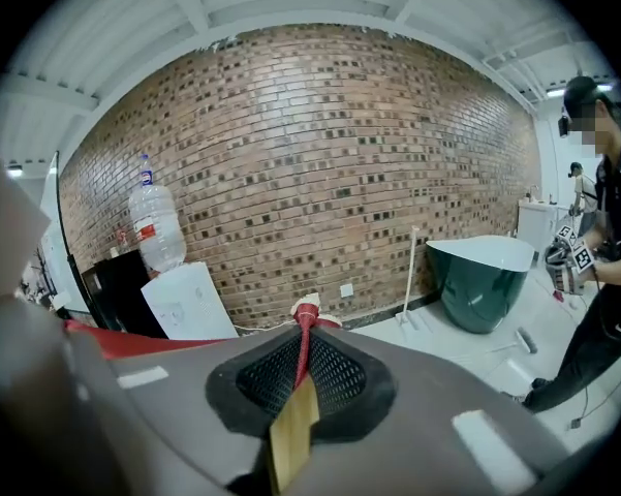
Camera distance of point (334,312)? Answer in a sentence. Point (334,312) sits about 113.9 centimeters away.
Estimate depth: point (242,120). Answer in a sentence. The camera is 73.6 centimeters from point (242,120).
the depth at point (448,191)? Answer in a sentence. Point (448,191) sits about 96.3 centimeters away.
Measure how far point (420,122) and point (292,275) are from each other. Tell me briefly. Around 142.4 centimeters, point to point.
Say whether point (394,282) is located less than 50 centimeters from the camera that shot this. No.
